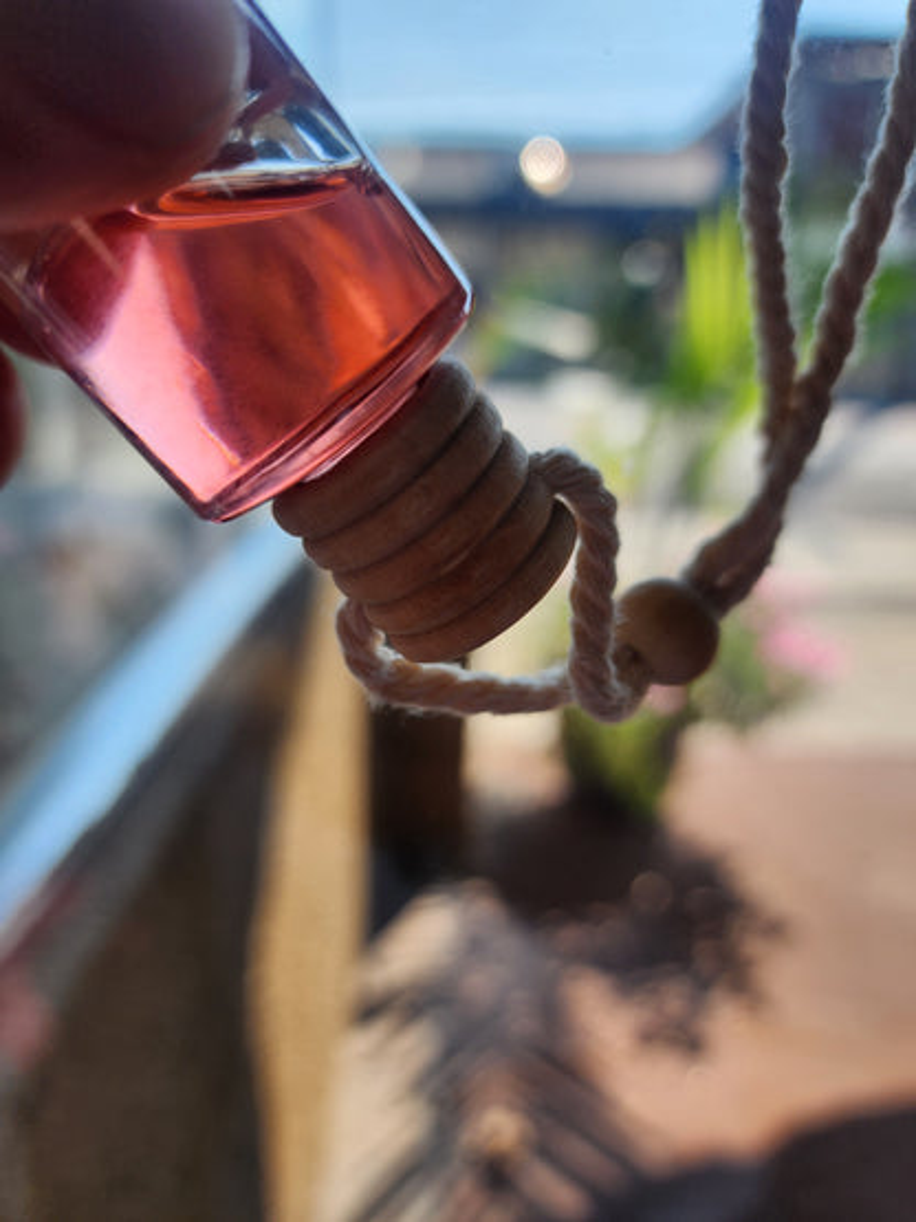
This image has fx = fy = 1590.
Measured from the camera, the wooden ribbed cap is 114 millimetres away.
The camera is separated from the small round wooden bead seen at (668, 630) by 131 millimetres.
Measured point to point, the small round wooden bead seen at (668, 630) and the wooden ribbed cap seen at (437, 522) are 27 millimetres apart.
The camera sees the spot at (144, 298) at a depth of 115 millimetres.
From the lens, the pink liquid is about 113 millimetres away.
